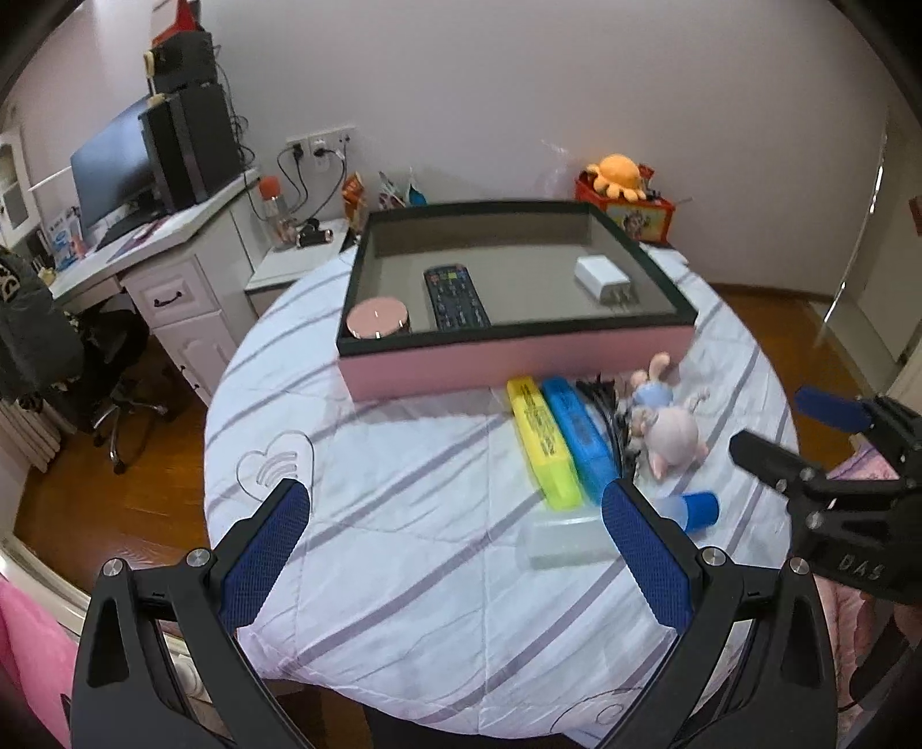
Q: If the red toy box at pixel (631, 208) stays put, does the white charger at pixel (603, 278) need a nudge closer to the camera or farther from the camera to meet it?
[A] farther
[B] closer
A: [A] farther
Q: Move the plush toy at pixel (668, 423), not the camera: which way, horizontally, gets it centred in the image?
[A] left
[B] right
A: [A] left
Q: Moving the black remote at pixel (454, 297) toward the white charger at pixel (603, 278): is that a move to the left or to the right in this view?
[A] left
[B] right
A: [B] right
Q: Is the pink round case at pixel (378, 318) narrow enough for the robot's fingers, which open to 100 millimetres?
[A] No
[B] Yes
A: [B] Yes
